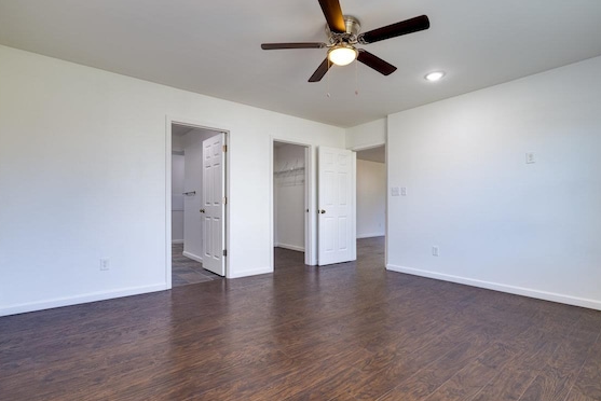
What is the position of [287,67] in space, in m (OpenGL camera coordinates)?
(-0.13, 1.36, -3.06)

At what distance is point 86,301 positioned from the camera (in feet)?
9.85

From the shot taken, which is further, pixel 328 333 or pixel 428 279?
pixel 428 279

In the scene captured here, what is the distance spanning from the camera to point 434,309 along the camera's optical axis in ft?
9.30

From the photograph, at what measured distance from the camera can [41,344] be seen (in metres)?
2.14

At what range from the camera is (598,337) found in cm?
220

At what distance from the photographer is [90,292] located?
3.03 m

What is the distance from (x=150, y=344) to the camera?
2.14 m

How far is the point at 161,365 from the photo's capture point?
1.85 metres

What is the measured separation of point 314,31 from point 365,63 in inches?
19.4

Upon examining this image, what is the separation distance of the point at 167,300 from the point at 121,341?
96cm

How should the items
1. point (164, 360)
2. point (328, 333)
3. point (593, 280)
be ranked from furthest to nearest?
point (593, 280), point (328, 333), point (164, 360)

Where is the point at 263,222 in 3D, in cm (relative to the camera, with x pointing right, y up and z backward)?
(-54, -34, -439)

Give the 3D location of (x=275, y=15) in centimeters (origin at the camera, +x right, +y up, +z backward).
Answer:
(-18, 140, -227)

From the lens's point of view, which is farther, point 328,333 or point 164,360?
point 328,333

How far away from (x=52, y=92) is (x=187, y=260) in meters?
3.26

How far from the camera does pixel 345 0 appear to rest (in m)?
2.11

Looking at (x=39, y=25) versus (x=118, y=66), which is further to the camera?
(x=118, y=66)

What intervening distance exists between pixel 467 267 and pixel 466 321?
140 centimetres

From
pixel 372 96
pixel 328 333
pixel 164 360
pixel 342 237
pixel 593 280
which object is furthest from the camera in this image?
pixel 342 237

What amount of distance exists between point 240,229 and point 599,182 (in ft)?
13.2

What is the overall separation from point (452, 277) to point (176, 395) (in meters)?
3.56

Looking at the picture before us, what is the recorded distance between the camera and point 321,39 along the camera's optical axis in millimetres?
2611
